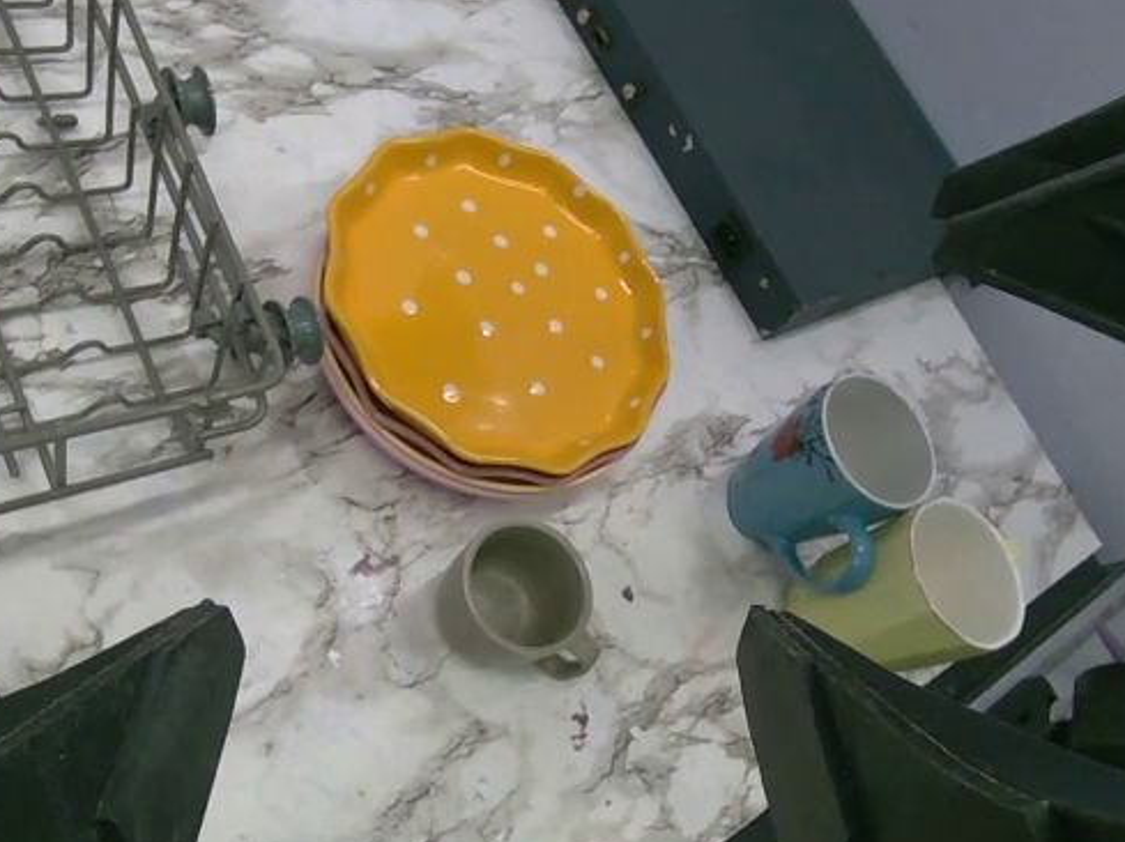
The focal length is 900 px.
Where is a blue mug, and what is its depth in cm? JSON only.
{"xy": [831, 479], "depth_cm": 47.4}
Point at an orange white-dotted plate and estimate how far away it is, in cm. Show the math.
Position in the image: (498, 300)
Edges: (352, 180), (644, 427)
Apparent size = sqrt((644 - 352)^2 + (427 - 180)^2) = 382 px
True size ≈ 19.3 cm
Distance = focal length * true size / apparent size = 900 * 19.3 / 382 = 45.5 cm
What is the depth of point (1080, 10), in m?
0.671
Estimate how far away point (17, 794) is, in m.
0.084
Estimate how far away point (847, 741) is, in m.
0.101
